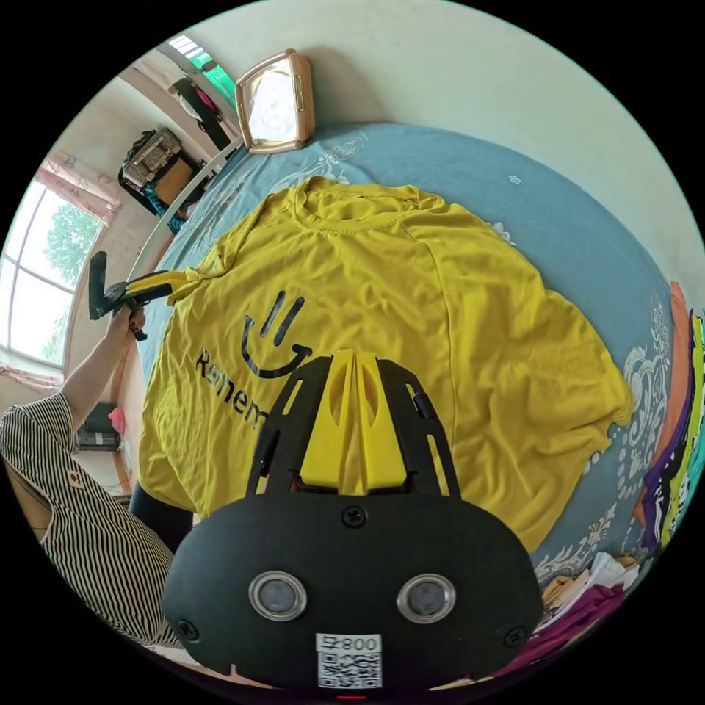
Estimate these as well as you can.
Operator: Now determine: the spot at pixel (236, 346) or the spot at pixel (526, 414), which is farther from the camera?
1) the spot at pixel (236, 346) 2) the spot at pixel (526, 414)
Robot: 1) the spot at pixel (236, 346)
Operator: Compare the depth of the spot at pixel (293, 228) and the spot at pixel (412, 217). Which is farther?
1) the spot at pixel (293, 228) 2) the spot at pixel (412, 217)
Robot: 1) the spot at pixel (293, 228)
Operator: Depth-wise, which is further back, the spot at pixel (313, 303) or the spot at pixel (250, 244)?
1) the spot at pixel (313, 303) 2) the spot at pixel (250, 244)
Robot: 2) the spot at pixel (250, 244)
Operator: Depth estimate for the spot at pixel (192, 477), please.
1) 145 millimetres 2) 282 millimetres
Robot: 2) 282 millimetres
Operator: what is distance between the spot at pixel (192, 477) and the spot at pixel (250, 244)
1) 2248 millimetres 2) 1027 millimetres 3) 469 millimetres 4) 4921 millimetres
Robot: 3) 469 millimetres
